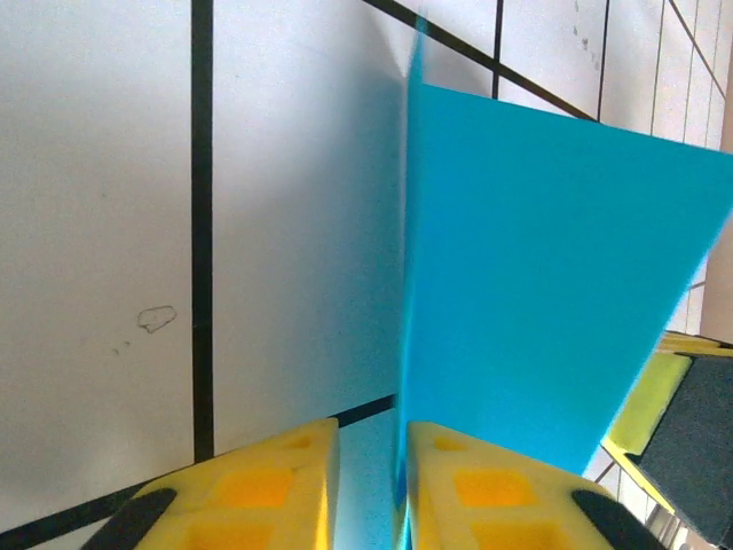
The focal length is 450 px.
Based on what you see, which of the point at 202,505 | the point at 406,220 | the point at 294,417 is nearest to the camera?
the point at 202,505

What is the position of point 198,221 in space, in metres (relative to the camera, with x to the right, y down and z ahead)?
(-0.029, -0.010, 0.080)

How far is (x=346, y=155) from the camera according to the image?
0.103m

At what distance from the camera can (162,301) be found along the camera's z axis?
77 millimetres

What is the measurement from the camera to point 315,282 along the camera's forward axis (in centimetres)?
10.0

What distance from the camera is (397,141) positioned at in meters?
0.115

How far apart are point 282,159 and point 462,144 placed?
0.046 m

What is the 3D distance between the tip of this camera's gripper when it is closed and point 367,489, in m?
0.034

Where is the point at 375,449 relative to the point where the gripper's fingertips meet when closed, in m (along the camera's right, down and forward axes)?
(0.001, 0.012, 0.027)

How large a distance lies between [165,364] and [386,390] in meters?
0.061

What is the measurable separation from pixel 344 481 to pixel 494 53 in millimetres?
135

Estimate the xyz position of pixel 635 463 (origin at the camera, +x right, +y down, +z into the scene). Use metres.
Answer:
(0.080, 0.055, 0.133)

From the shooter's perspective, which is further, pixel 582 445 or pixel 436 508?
pixel 582 445

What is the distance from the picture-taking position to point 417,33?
0.384 feet

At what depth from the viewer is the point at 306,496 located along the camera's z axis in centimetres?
6.3

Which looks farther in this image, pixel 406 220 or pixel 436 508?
pixel 406 220

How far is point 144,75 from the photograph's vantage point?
71mm

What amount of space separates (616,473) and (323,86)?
325 millimetres

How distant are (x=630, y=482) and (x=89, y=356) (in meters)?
0.388

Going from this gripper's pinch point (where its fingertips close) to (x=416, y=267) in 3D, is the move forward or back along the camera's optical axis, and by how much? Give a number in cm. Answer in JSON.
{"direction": "forward", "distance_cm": 2.5}

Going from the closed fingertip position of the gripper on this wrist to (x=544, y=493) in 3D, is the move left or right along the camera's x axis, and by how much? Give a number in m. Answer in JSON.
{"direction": "right", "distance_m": 0.024}

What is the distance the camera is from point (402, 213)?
0.391ft

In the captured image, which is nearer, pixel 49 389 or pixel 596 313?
pixel 49 389

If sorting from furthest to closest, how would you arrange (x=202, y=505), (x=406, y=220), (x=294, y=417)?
(x=406, y=220)
(x=294, y=417)
(x=202, y=505)

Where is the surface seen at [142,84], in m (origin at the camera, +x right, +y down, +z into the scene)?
(-0.035, -0.031, 0.071)

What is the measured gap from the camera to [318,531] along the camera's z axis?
0.062 meters

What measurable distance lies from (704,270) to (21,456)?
2.076ft
